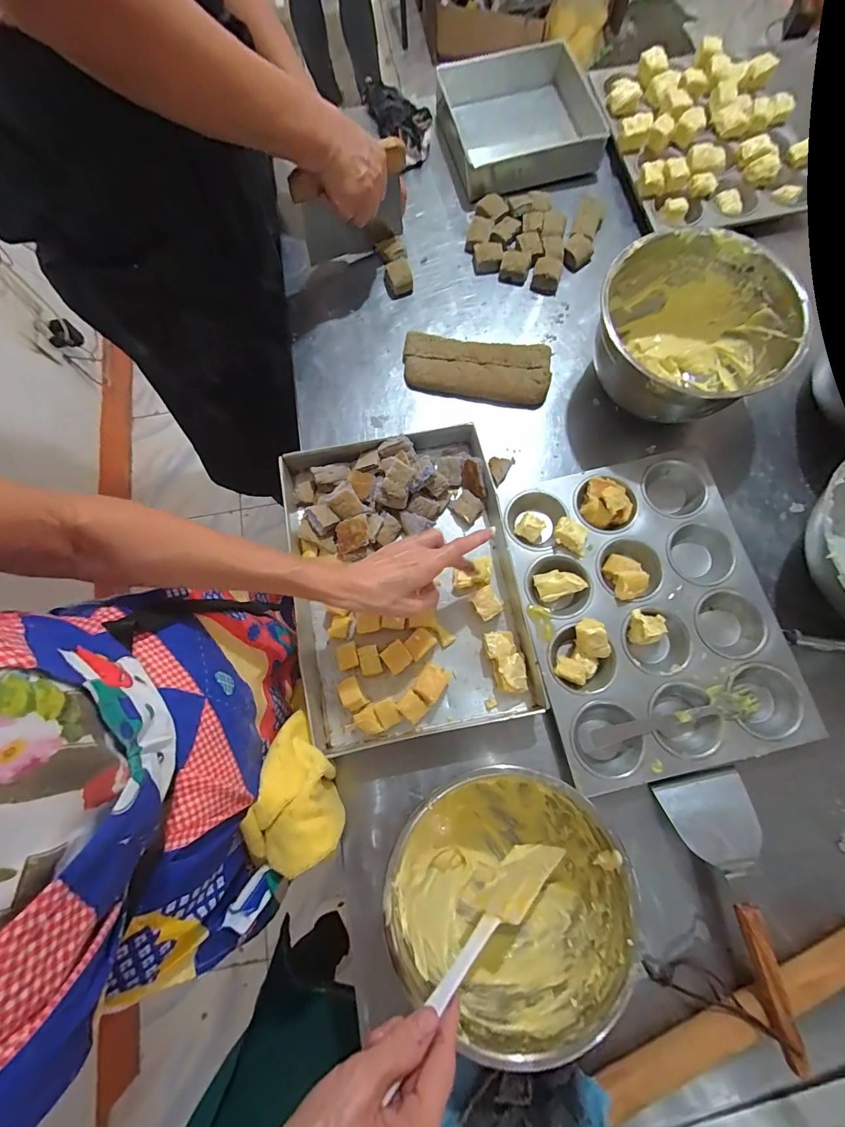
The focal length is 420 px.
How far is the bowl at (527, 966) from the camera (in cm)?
36.8
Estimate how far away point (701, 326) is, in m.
0.440
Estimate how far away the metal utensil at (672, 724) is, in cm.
42.6
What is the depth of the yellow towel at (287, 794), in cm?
38.5
